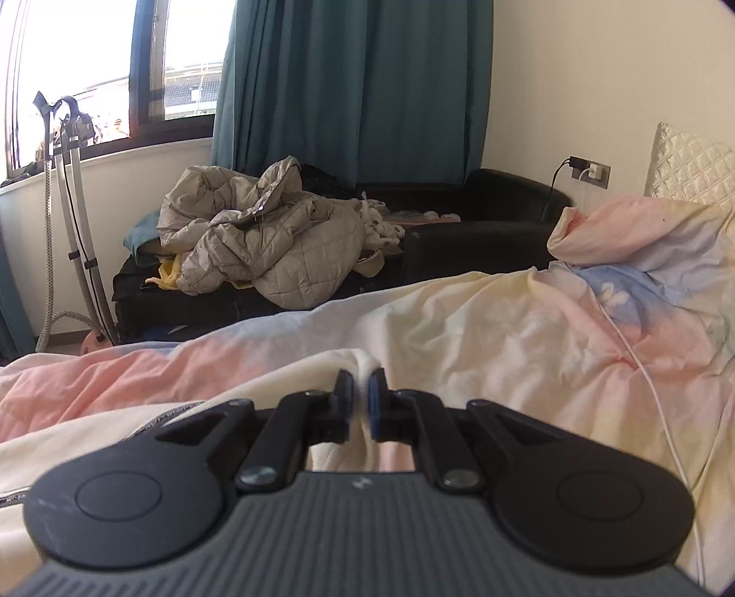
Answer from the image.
[request] Less than 0.55 m from the camera: is that where the spot at (300, 12) is?
[reply] No
[request] What's the range from the camera to the spot at (292, 108)? (Unit: m) Just the number.
[reply] 1.163
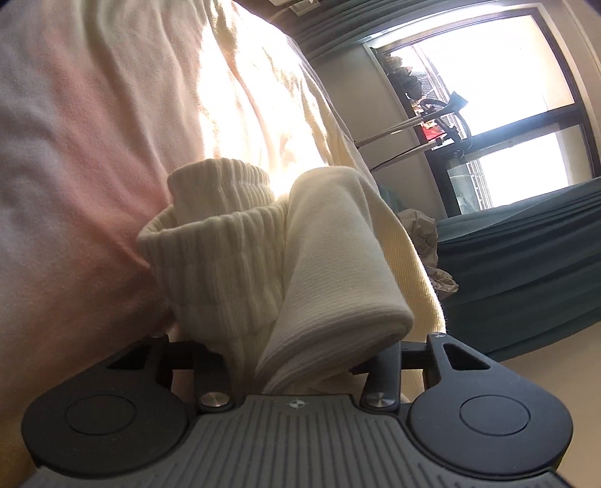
[request] Less than 2.1 m from the camera: is that where the spot at (442, 118) is?
[reply] Yes
[request] What's the range from the camera to the spot at (382, 17)? (Unit: m) Just the number.
[reply] 1.127
